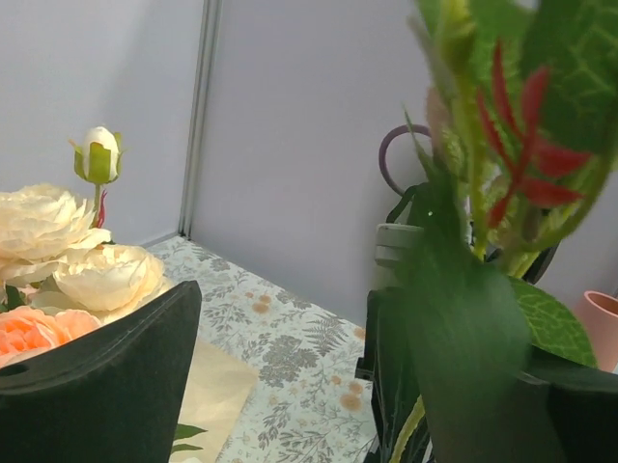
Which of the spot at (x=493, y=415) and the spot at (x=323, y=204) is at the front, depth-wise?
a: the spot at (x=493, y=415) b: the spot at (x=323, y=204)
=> a
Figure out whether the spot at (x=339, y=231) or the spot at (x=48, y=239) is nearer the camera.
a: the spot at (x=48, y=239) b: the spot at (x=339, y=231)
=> a
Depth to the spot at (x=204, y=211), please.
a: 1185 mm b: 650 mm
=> a
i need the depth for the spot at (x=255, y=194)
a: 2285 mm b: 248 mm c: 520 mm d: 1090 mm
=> d
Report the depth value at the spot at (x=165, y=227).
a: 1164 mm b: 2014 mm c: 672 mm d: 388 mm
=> a
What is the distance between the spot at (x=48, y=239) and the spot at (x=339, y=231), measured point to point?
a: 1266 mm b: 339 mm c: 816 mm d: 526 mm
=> c
